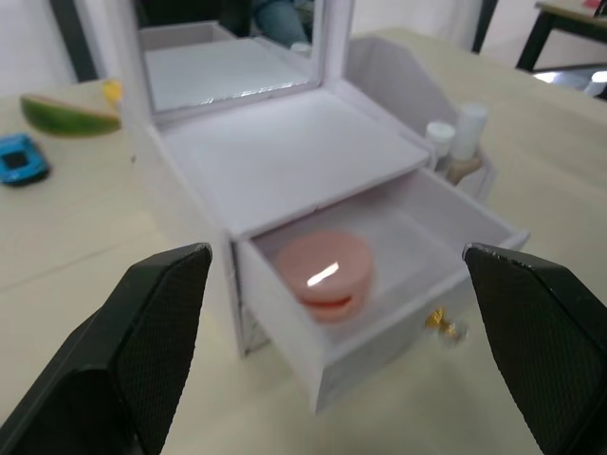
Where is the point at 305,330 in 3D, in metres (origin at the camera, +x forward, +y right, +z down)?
(0.159, 0.001, 0.045)

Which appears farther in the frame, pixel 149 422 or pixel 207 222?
pixel 207 222

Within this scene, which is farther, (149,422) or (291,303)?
(291,303)

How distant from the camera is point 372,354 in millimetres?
173

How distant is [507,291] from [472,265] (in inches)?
0.69

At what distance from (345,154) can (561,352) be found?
0.203 metres

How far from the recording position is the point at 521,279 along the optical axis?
77mm

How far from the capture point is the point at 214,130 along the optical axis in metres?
0.268

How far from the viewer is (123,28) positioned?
20.5 cm

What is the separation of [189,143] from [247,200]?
0.240 ft

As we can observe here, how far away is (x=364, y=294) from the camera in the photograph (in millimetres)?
206

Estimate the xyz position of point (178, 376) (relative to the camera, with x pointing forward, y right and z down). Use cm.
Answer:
(7.8, -2.6, 3.2)

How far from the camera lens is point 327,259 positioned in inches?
8.26

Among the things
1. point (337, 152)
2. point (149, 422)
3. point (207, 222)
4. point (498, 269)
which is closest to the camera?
point (149, 422)

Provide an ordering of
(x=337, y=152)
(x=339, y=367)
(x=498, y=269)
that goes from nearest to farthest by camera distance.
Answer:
(x=498, y=269) < (x=339, y=367) < (x=337, y=152)

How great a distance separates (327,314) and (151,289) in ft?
0.451

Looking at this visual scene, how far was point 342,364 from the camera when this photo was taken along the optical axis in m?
0.158

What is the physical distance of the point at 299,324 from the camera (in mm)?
164

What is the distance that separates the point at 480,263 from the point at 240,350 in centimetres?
19.9

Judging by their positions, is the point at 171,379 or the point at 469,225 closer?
the point at 171,379

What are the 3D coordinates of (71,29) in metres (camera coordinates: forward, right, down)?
(0.710, -0.443, -0.370)

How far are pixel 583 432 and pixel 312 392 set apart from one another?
4.83 inches

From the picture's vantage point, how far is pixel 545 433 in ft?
0.224
